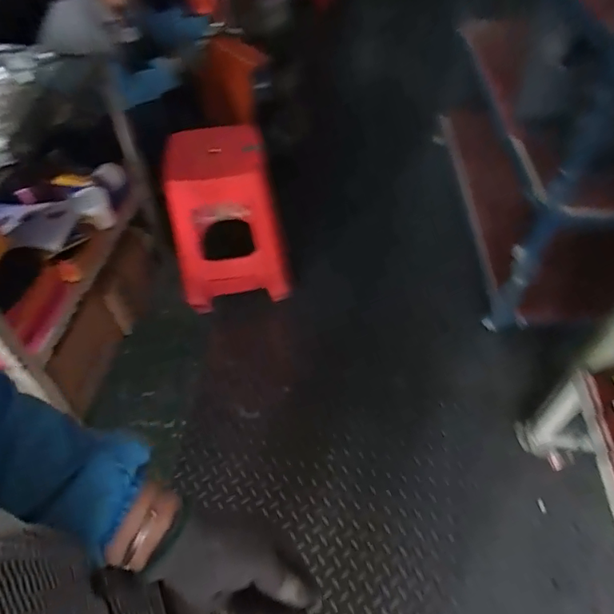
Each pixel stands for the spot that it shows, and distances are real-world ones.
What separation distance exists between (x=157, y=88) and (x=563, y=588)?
6.357ft

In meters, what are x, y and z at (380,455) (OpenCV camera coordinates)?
(0.213, 0.433, 1.391)

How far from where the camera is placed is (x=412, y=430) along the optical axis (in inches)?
56.10

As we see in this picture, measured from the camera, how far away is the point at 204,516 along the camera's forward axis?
376 millimetres

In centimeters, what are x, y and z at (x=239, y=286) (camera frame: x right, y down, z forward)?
(-23.8, -7.2, 167.8)

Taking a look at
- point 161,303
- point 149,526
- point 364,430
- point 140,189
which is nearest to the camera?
point 149,526

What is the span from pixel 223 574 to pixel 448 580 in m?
1.021

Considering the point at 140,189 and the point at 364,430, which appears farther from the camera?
the point at 140,189

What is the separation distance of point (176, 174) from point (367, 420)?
0.979 metres

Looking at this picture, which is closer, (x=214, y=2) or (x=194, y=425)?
(x=194, y=425)

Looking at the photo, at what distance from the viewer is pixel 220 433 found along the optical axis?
1.446 metres

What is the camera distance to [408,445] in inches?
55.24

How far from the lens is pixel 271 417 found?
58.23 inches

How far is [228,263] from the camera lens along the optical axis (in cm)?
161.0

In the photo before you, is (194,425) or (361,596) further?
(194,425)

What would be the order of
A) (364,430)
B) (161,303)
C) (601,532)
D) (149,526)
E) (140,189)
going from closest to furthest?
(149,526), (601,532), (364,430), (140,189), (161,303)

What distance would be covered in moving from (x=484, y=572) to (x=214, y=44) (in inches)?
75.48

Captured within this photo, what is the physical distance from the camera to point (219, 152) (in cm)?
151.1

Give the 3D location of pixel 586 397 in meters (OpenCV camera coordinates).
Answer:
(0.602, 0.195, 1.027)

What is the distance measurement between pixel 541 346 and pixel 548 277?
9.52 inches

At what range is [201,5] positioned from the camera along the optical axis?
174.6cm

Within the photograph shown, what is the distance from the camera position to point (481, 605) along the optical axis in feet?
3.777

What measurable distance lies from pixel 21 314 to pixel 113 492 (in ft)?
3.346
